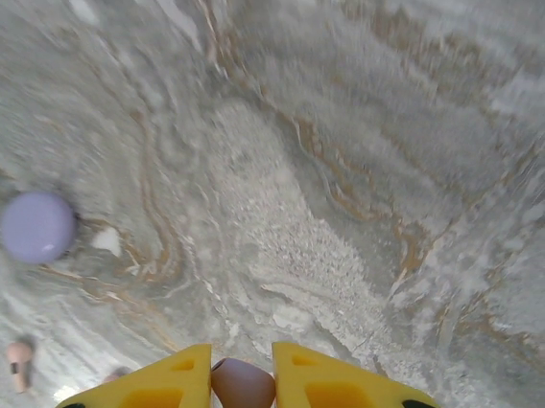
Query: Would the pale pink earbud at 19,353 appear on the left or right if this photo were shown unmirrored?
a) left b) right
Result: a) left
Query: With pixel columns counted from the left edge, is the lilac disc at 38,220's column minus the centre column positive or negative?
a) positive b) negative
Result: b) negative
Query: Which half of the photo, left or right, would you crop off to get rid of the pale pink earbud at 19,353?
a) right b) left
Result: b) left
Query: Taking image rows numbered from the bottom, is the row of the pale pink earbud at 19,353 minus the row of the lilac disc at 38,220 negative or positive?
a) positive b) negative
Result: b) negative
